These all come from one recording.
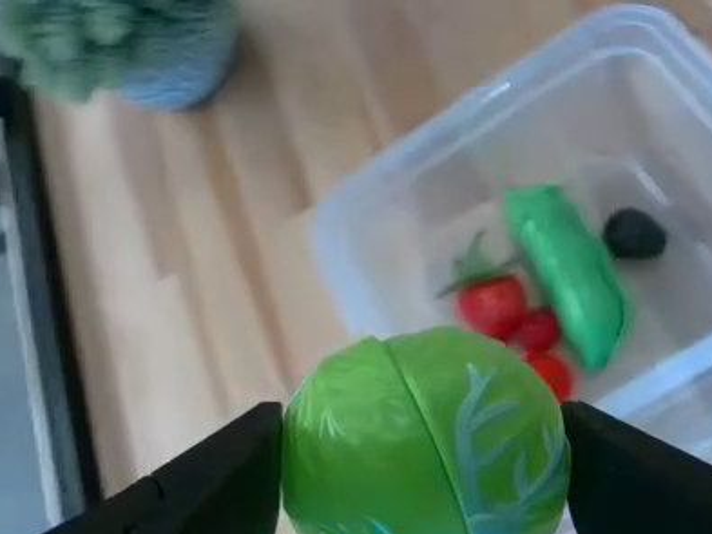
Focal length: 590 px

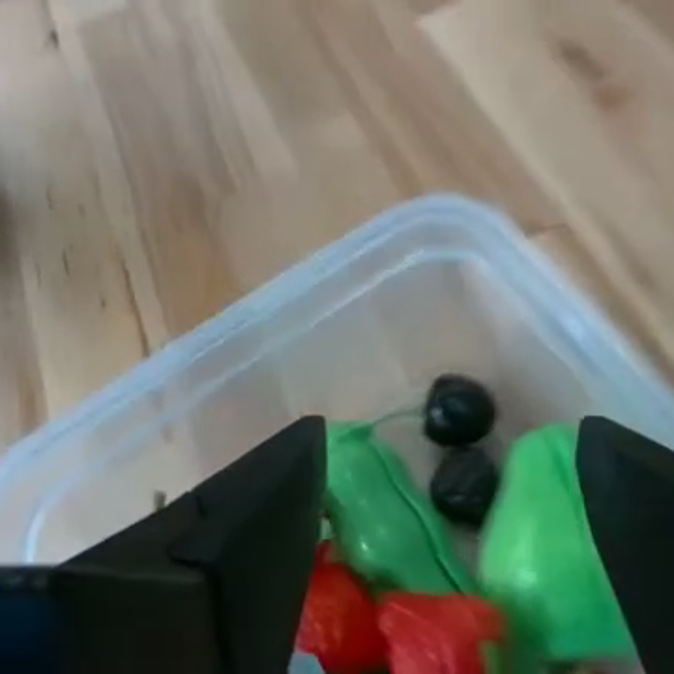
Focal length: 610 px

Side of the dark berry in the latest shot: right.
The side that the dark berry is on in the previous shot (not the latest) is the right.
